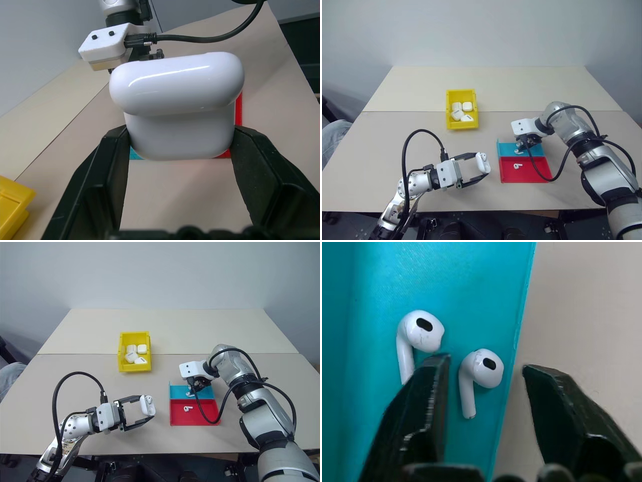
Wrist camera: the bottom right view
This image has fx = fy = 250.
> Report the depth value at the blue tray at (x=367, y=267). [metres] Leave out the unit.
0.09
> Report the depth value at the spot at (x=531, y=319). [metres] Leave out the unit.
0.11
> Report the depth value at the spot at (x=591, y=356). [metres] Leave out the unit.
0.12
> Report the depth value at the spot at (x=464, y=350). [metres] Leave out the unit.
0.10
> Report the depth value at the spot at (x=577, y=273). [metres] Leave out the unit.
0.11
> Report the depth value at the spot at (x=420, y=249). [metres] Leave out the unit.
0.10
